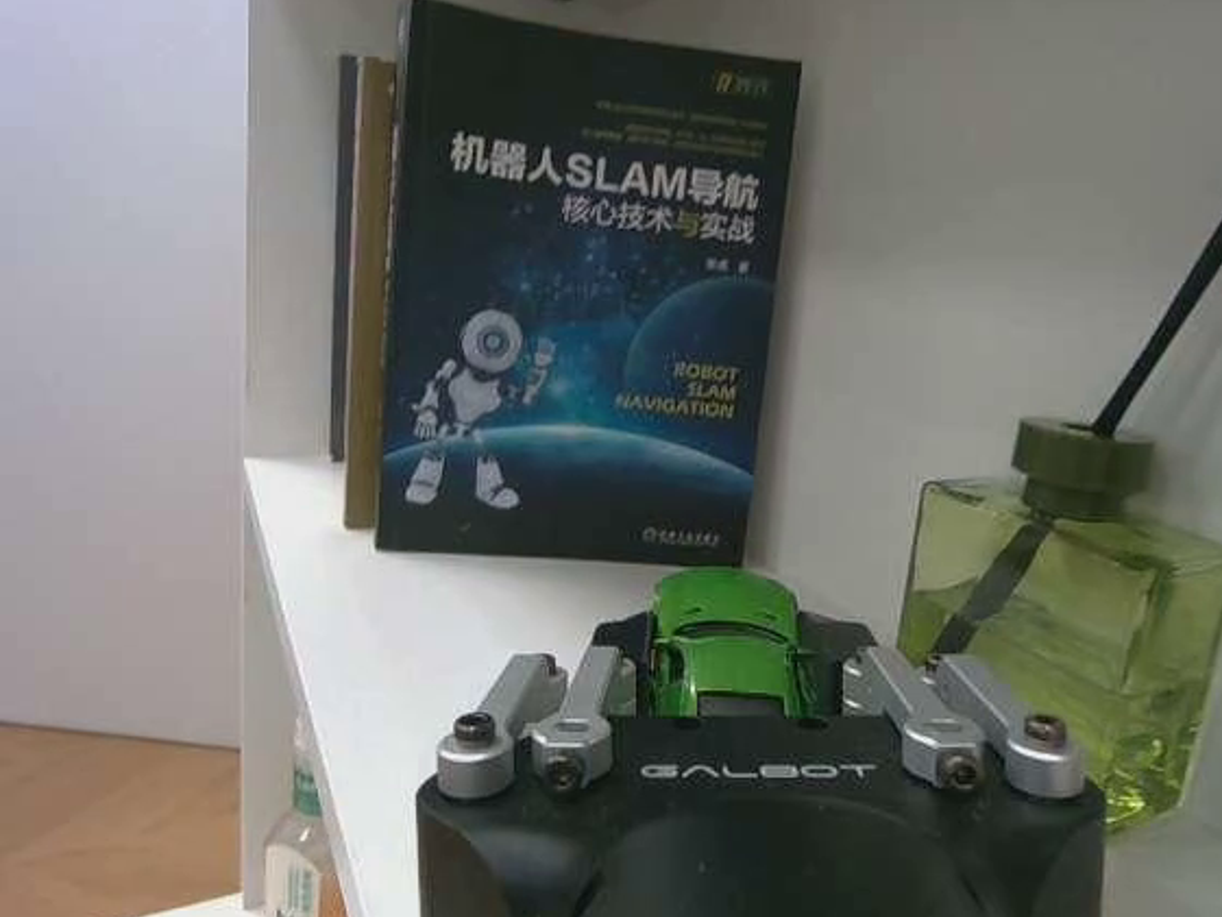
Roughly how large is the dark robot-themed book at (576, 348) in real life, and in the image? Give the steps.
True size ≈ 23.1 cm
Edge pixels: (559, 553), (602, 39)
Size in the image = sqrt((602 - 559)^2 + (553 - 39)^2) = 516 px
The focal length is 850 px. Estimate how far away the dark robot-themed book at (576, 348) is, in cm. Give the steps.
Depth = focal length * true size / size in the image = 850 * 23.1 / 516 = 38.1 cm
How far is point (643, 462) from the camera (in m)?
0.40
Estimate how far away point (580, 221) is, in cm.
37.9
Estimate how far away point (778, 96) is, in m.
0.37
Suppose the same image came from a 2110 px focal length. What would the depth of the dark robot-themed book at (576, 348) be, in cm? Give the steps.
Depth = focal length * true size / size in the image = 2110 * 23.1 / 516 = 94.5 cm
